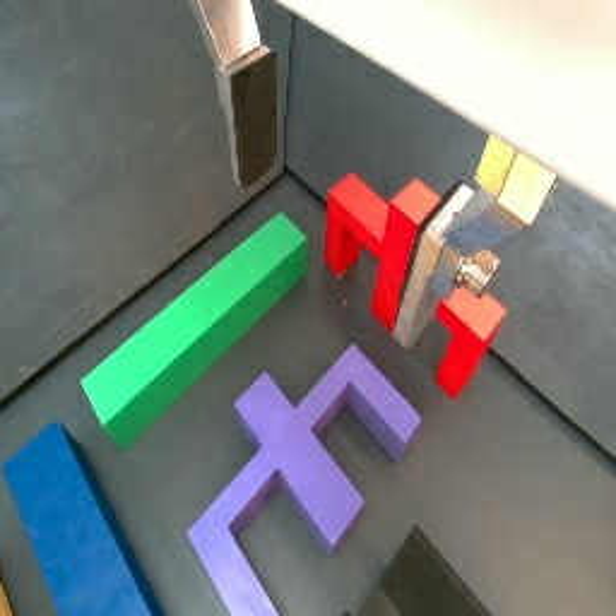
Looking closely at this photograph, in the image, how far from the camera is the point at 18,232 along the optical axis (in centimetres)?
30.1

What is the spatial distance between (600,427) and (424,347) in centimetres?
13.3

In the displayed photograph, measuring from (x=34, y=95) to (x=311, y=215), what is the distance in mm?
258

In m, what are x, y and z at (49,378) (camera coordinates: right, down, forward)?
(-0.214, 0.044, 0.318)

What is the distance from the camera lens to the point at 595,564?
0.835 ft

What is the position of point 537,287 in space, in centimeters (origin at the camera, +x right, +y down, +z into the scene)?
(19.1, -1.4, 30.1)

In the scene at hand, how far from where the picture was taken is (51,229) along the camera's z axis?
12.33 inches

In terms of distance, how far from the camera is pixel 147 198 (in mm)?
353

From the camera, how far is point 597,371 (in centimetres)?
27.2

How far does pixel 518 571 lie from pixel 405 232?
0.19 meters

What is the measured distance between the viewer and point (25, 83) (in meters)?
0.30

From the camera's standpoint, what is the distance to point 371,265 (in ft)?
1.24

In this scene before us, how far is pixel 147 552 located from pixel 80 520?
0.05 m

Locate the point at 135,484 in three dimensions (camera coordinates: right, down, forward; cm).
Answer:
(-12.3, 9.7, 27.9)

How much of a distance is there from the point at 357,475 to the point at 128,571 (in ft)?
0.52

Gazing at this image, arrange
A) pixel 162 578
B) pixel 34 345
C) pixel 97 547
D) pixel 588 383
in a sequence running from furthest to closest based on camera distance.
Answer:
pixel 34 345 > pixel 588 383 > pixel 162 578 > pixel 97 547

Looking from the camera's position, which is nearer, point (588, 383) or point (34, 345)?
point (588, 383)

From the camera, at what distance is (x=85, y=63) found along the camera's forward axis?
0.32m

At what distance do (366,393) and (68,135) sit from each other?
29.5 centimetres

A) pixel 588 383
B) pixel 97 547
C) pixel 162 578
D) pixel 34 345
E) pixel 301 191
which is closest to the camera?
pixel 97 547

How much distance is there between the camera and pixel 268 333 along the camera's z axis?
34.1cm

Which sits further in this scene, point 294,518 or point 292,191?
point 292,191
